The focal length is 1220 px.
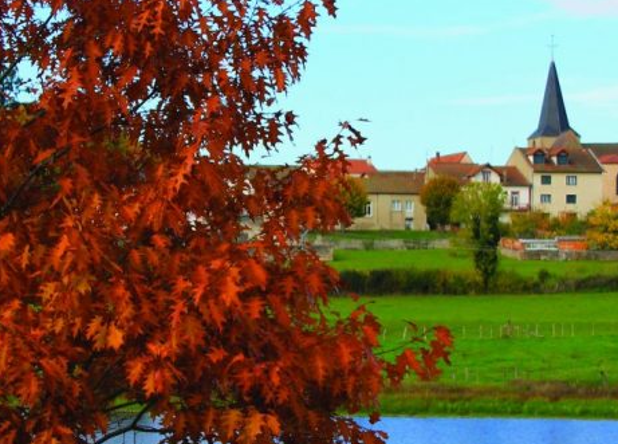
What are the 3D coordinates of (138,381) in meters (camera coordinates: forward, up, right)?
(7.20, -0.94, -1.01)

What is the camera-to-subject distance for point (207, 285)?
6643 millimetres

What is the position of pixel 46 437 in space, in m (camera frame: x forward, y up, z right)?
(6.61, -1.17, -1.43)

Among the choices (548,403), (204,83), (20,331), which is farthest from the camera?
(548,403)

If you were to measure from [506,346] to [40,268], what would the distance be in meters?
41.1

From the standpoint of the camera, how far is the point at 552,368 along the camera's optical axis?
4149 cm

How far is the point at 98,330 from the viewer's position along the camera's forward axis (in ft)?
21.9

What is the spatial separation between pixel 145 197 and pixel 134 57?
5.15 feet

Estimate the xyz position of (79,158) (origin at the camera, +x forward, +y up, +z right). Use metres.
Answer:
(7.97, 0.41, -1.49)

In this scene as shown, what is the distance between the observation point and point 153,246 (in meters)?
7.50

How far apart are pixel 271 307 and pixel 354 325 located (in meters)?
0.58

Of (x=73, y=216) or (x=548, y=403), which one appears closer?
(x=73, y=216)

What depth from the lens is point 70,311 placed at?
6618 mm

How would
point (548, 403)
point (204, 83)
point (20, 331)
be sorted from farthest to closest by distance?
point (548, 403) → point (204, 83) → point (20, 331)

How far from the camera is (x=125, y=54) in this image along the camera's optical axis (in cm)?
825

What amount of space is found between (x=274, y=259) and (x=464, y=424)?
26.5 m

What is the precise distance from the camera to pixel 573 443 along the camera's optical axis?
100 ft

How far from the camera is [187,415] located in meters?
7.19

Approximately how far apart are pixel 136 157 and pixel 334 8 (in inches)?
68.9

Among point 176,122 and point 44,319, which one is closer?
point 44,319

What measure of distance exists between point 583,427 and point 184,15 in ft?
89.4

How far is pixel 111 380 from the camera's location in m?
7.77
